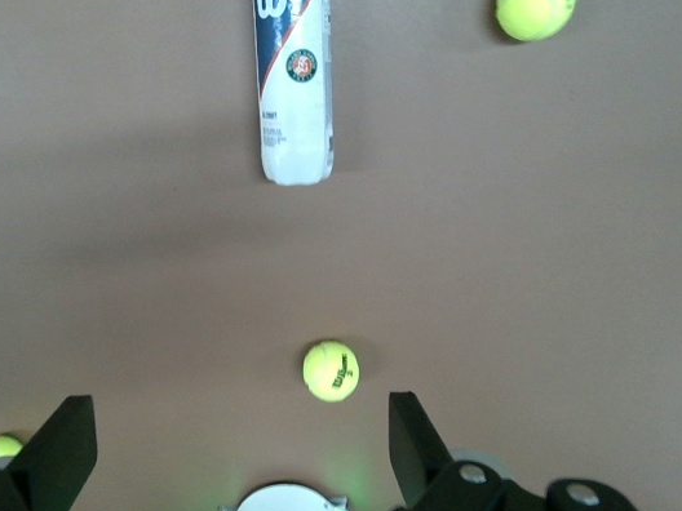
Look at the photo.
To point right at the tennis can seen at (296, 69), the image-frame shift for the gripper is up.
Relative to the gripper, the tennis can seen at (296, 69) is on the right.
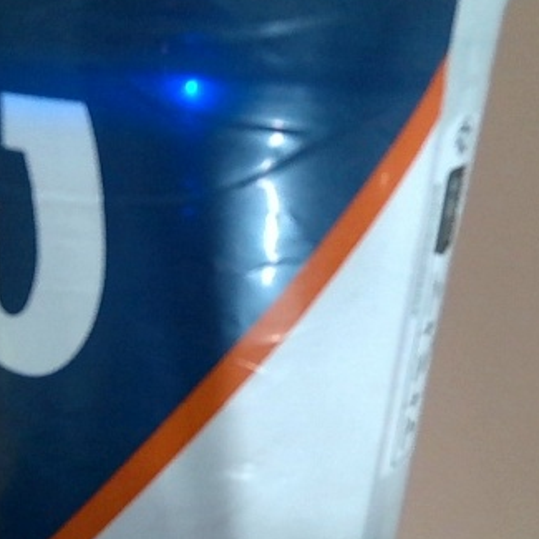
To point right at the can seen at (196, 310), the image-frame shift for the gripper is up.
